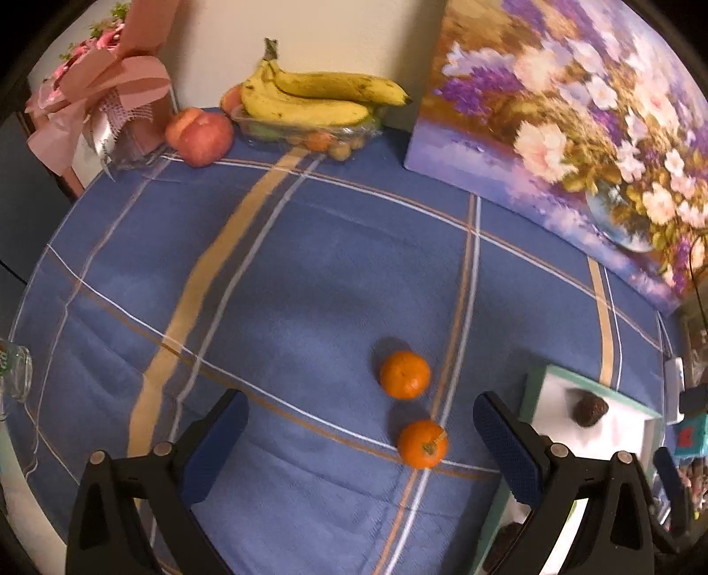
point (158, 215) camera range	0.25 m
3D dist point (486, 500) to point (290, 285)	0.25 m
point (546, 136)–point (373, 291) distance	0.27 m
